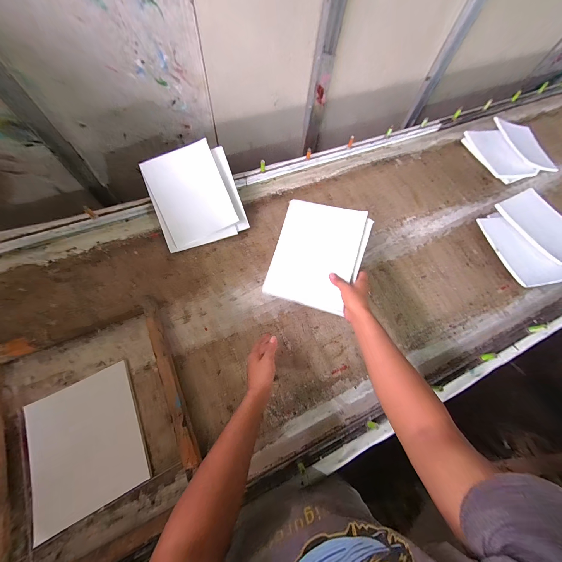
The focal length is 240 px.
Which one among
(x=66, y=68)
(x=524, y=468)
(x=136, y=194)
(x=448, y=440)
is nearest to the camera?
(x=448, y=440)

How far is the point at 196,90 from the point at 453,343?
47.47 inches

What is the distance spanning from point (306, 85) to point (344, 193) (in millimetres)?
527

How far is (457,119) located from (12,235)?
63.25 inches

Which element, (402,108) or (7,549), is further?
(402,108)

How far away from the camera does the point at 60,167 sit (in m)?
0.913

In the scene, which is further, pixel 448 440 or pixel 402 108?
pixel 402 108

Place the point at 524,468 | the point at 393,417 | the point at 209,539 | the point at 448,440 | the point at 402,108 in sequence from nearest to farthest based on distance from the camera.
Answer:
1. the point at 209,539
2. the point at 448,440
3. the point at 393,417
4. the point at 524,468
5. the point at 402,108

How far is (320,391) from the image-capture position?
2.063ft

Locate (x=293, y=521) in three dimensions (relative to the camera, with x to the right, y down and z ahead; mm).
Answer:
(18, 365, 367)

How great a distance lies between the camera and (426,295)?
0.750 m

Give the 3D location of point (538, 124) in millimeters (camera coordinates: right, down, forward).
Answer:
(1089, -664, 1026)

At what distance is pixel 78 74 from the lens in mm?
730

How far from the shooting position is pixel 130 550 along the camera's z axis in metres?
0.461

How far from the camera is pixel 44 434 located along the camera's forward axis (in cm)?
52.9

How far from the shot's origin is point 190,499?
1.084 feet

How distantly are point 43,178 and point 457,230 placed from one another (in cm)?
154.2

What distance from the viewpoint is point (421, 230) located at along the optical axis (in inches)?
33.12

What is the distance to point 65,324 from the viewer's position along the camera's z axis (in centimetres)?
62.0

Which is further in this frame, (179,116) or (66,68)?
(179,116)

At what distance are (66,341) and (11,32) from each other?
77.5 cm

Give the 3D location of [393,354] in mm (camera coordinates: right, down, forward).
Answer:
(221, 145, 475)

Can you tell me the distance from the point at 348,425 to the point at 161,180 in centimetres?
83.8
